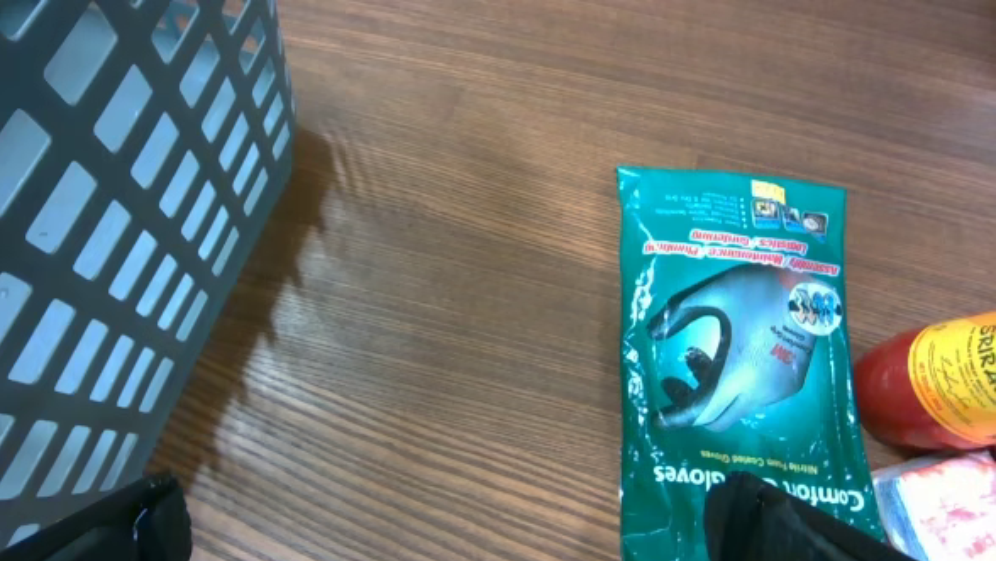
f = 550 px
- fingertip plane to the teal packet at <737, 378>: 7.0 inches
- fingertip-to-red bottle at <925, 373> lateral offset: 8.9 inches to the right
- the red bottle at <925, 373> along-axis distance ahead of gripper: 5.9 inches
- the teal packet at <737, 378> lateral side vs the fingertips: Right
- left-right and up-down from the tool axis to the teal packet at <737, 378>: 6.0 inches to the right, 3.7 inches down
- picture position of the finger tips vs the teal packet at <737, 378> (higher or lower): Lower
